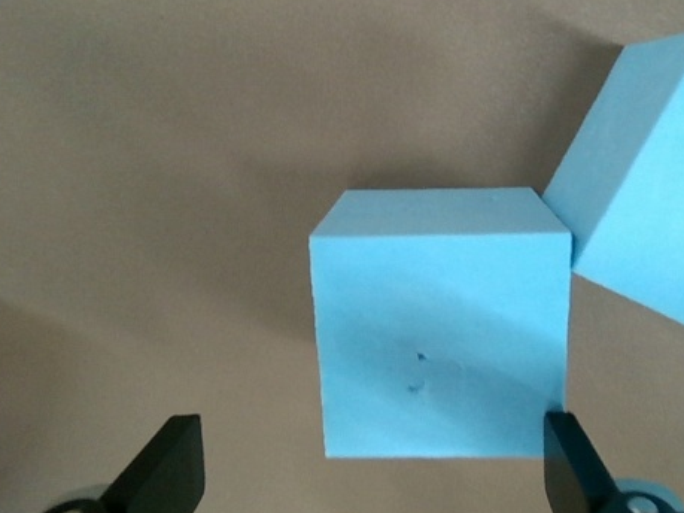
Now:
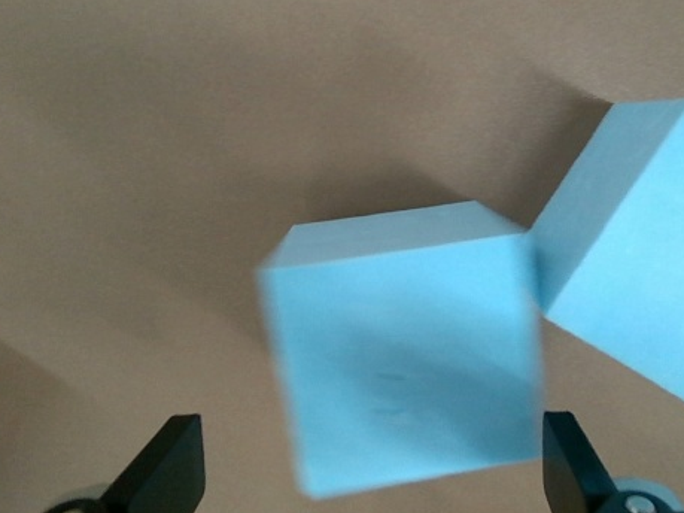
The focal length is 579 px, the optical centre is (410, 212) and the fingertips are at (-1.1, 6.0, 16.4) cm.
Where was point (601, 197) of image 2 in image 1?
[624, 139]
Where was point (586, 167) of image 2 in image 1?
[602, 114]
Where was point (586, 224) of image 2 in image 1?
[607, 172]
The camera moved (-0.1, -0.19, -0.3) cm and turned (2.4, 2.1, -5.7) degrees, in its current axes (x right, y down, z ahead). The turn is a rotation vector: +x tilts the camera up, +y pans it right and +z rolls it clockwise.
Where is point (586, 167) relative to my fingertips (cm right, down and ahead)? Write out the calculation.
Match in image 1: (602, 114)
Lens distortion: small
Corrected for the turn = (602, 114) rotated by (-2.4, -2.1, 5.7) degrees = (585, 158)
Shift in y = 158 − 167 = -9 px, too small to triangulate
Depth by eye ≈ 17.3 cm
Right of the camera = (x − centre x) × depth / focal length = (586 − 410) × 17.3 / 579 = 5.3 cm
Down from the camera = (y − centre y) × depth / focal length = (167 − 212) × 17.3 / 579 = -1.3 cm
Offset = (right, down, depth) − fingertips = (5.3, -1.3, 17.3) − (-1.1, 6.0, 16.4) = (6.4, -7.3, 0.9) cm
Between the fingers? no
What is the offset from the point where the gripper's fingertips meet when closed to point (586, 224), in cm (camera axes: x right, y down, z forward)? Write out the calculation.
Match in image 1: (607, 172)
Lens distortion: small
Corrected for the turn = (607, 172) rotated by (-2.4, -2.1, 5.7) degrees = (585, 215)
Shift in y = 215 − 224 = -9 px, too small to triangulate
Depth by eye ≈ 14.6 cm
Right of the camera = (x − centre x) × depth / focal length = (586 − 410) × 14.6 / 579 = 4.4 cm
Down from the camera = (y − centre y) × depth / focal length = (224 − 212) × 14.6 / 579 = 0.3 cm
Offset = (right, down, depth) − fingertips = (4.4, 0.3, 14.6) − (-1.1, 6.0, 16.4) = (5.5, -5.7, -1.8) cm
Between the fingers? no
